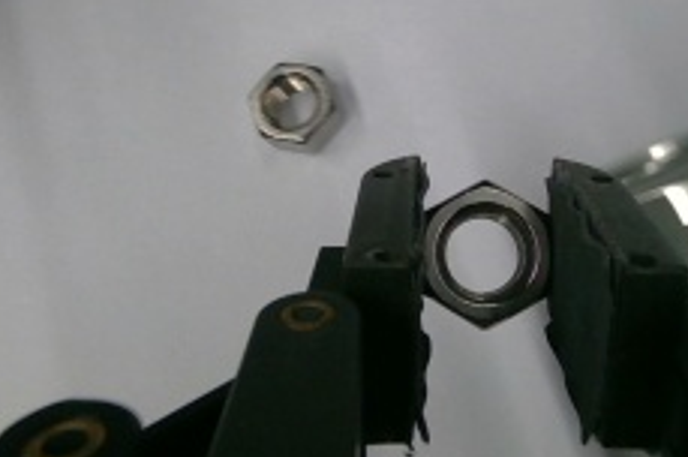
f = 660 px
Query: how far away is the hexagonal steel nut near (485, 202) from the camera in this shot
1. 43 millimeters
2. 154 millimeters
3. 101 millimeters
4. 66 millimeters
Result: 3
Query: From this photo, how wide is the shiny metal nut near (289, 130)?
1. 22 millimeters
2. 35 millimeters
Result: 1
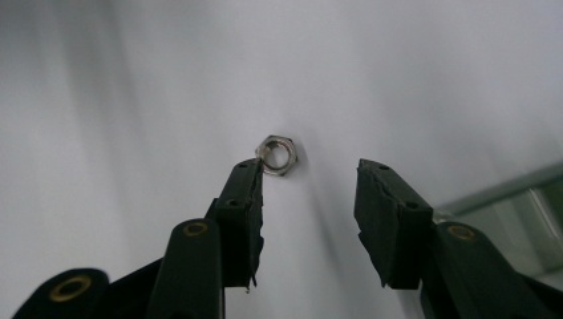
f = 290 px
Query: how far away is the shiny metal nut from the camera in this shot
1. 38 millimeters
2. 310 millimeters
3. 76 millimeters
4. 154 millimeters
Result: 4
